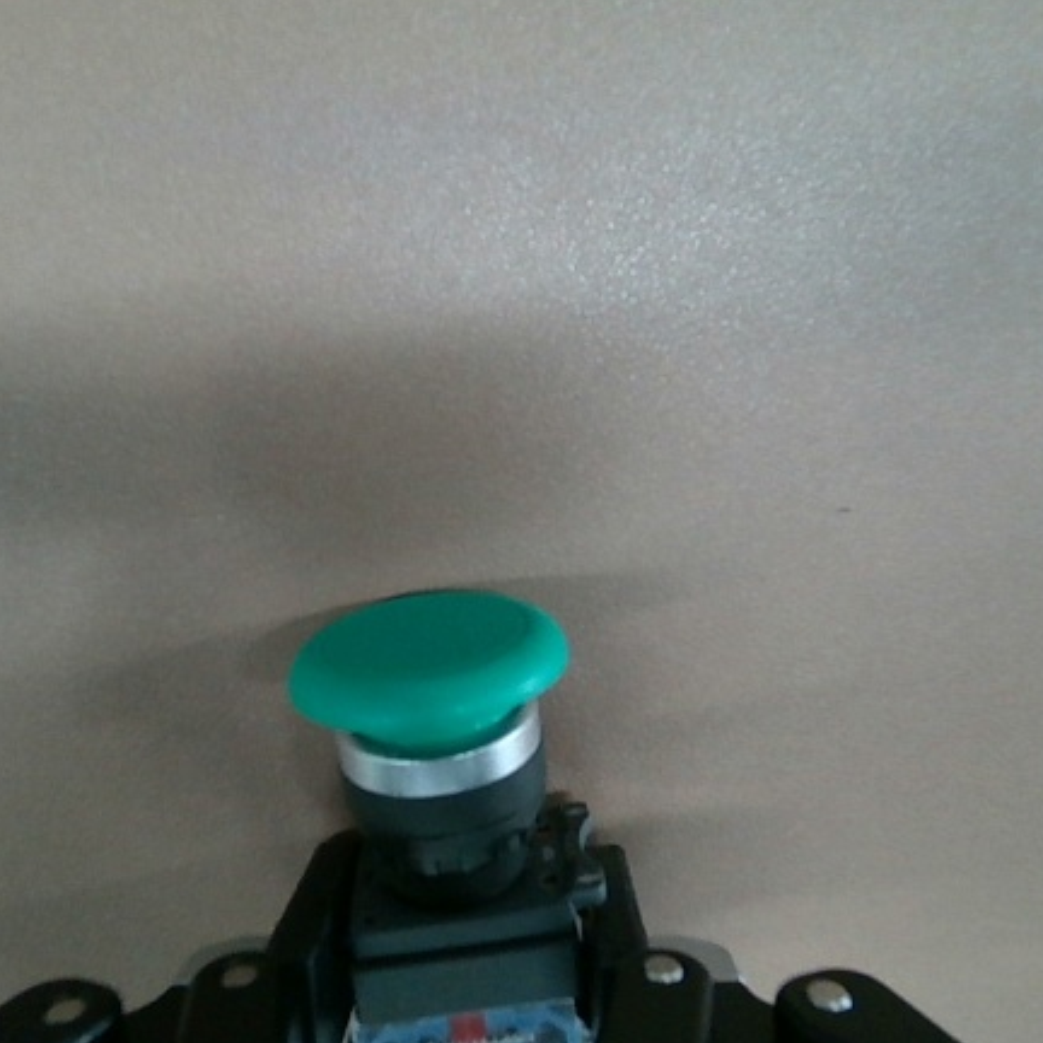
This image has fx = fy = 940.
In this image, is the green cap narrower than 9.6 cm? Return a boolean. Answer: true
Estimate the distance between the camera and the green cap. Answer: about 12.7 cm
